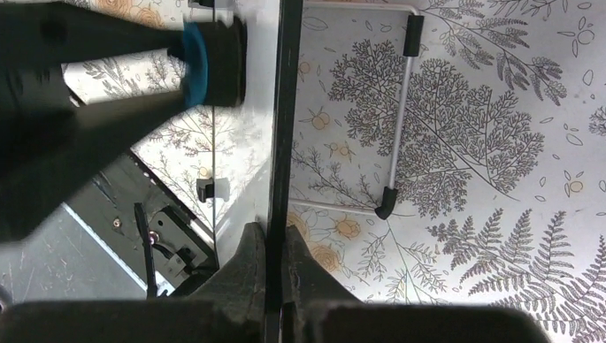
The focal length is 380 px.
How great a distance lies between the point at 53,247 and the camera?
1.502 feet

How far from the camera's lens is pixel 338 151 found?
305mm

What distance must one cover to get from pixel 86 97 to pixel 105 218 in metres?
0.132

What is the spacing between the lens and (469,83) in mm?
263

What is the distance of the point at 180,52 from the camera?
160 mm

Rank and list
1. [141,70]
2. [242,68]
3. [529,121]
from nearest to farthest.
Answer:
[242,68] → [529,121] → [141,70]

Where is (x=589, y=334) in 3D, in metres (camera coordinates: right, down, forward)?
(0.207, 0.119, 0.285)

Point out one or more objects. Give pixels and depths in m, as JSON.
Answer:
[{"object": "eraser", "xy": [204, 50], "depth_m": 0.150}]

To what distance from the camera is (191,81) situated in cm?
16.1

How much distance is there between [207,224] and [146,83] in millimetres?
143

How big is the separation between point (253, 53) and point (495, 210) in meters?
0.221

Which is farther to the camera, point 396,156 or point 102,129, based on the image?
point 396,156

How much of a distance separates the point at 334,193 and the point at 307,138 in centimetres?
5.0

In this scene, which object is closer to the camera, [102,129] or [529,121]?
[102,129]

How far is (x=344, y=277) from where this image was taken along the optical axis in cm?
33.7

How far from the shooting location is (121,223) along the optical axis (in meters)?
0.402

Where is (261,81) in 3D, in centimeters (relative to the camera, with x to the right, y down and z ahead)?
(-1.4, -2.9, 12.7)

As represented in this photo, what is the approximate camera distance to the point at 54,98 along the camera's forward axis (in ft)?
0.493
